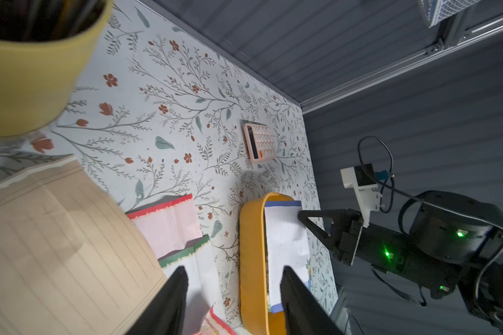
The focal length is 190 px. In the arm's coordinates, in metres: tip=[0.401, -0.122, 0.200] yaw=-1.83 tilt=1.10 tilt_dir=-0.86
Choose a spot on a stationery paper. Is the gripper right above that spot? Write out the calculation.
Stationery paper: pixel (288, 252)
Where the gripper would land: (112, 258)
Offset right in the image ≈ 0.264 m
Offset up in the image ≈ 0.000 m
Image right, in the arm's axes = (cos(yaw), sin(yaw)) = (cos(-1.83), sin(-1.83)) = (-0.256, -0.967)
Image up, in the arm's axes = (-sin(yaw), cos(yaw)) = (0.967, -0.256)
Move = offset right × image right + offset up × image up = 0.264 × (-0.256, -0.967) + 0.000 × (0.967, -0.256) = (-0.068, -0.255) m
Goal = tip + move = (0.401, -0.122) + (-0.068, -0.255) = (0.333, -0.377) m
Distance to move = √((-0.068)² + (-0.255)²) = 0.264 m
Lined up (within 0.02 m)? 0.264 ≥ 0.02, so no
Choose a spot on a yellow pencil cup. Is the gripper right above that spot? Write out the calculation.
Yellow pencil cup: pixel (20, 77)
Where the gripper would land: (112, 258)
Offset right in the image ≈ -0.094 m
Offset up in the image ≈ 0.083 m
Image right, in the arm's axes = (cos(yaw), sin(yaw)) = (cos(-1.83), sin(-1.83)) = (-0.256, -0.967)
Image up, in the arm's axes = (-sin(yaw), cos(yaw)) = (0.967, -0.256)
Move = offset right × image right + offset up × image up = -0.094 × (-0.256, -0.967) + 0.083 × (0.967, -0.256) = (0.104, 0.070) m
Goal = tip + move = (0.401, -0.122) + (0.104, 0.070) = (0.505, -0.052) m
Distance to move = √(0.104² + 0.070²) = 0.125 m
Lined up (within 0.02 m)? 0.125 ≥ 0.02, so no
